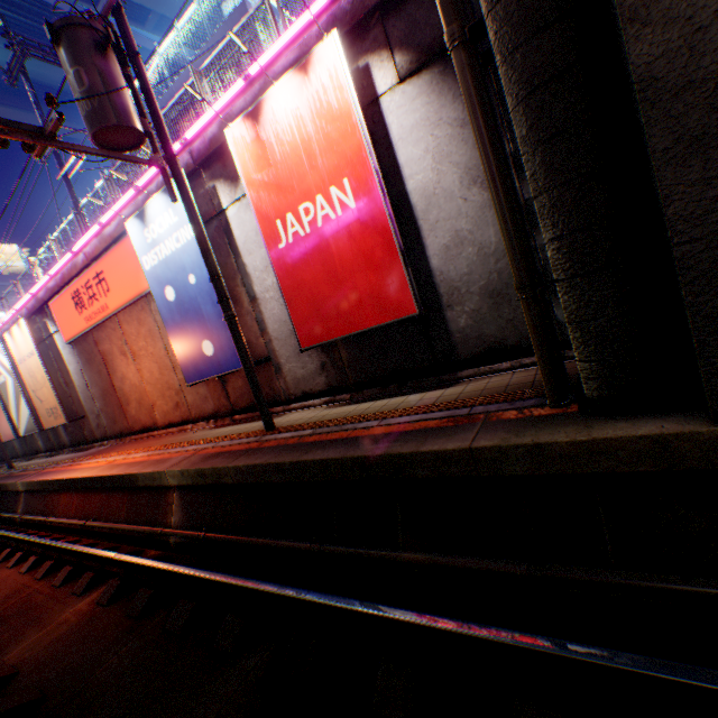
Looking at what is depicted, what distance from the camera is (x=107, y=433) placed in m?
14.3

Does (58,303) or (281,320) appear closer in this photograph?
(281,320)

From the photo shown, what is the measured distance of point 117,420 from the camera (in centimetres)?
1357

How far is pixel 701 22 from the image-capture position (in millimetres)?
2199

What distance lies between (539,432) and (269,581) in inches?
139

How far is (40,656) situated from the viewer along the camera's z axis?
4.57 metres

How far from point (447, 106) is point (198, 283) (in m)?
6.13

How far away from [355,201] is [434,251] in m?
1.56

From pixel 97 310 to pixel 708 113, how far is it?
1457 cm

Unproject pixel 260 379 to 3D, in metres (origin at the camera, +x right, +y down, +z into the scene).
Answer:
(-2.46, 0.52, 9.01)

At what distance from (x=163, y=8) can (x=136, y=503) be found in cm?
3777

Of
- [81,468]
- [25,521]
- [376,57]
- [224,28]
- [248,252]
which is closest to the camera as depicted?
[376,57]

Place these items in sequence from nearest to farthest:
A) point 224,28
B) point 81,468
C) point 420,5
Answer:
point 420,5
point 81,468
point 224,28

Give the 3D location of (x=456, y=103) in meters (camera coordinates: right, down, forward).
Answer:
(1.44, -3.79, 5.34)

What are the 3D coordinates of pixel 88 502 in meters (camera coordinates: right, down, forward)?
(-6.99, 3.69, 9.27)

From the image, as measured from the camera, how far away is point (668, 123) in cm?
238

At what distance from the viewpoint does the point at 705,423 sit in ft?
8.87

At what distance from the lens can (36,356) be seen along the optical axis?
14172 mm

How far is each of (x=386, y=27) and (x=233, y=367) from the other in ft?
22.6

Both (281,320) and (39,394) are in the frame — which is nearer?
(281,320)

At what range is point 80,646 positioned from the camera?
452 centimetres

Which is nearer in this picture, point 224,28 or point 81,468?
point 81,468

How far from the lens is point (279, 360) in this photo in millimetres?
8508
